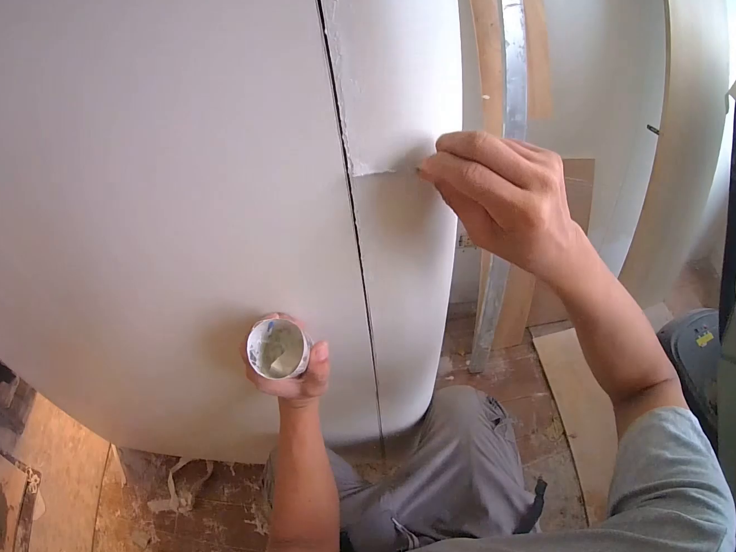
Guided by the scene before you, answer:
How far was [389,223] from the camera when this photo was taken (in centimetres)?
31.0

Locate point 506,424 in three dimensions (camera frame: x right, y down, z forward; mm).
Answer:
(292, 302, 622)

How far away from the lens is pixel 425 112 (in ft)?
0.841

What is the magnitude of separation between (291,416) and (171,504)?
0.867 metres

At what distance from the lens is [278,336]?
0.375 metres

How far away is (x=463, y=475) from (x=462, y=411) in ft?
0.457

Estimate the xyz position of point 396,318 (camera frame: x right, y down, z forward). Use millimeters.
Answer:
(35, 51, 412)

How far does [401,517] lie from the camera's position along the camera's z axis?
52.8 cm

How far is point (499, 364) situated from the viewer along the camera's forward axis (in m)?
1.102

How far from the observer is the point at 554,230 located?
0.220 metres

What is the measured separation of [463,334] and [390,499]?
0.789 metres

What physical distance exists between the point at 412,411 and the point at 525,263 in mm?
499

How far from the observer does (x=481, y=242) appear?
26.4 cm

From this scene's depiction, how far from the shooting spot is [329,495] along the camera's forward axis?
404 millimetres

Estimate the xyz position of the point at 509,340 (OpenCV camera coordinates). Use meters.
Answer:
(0.511, 0.228, 1.139)

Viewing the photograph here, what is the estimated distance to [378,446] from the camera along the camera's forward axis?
2.390 ft
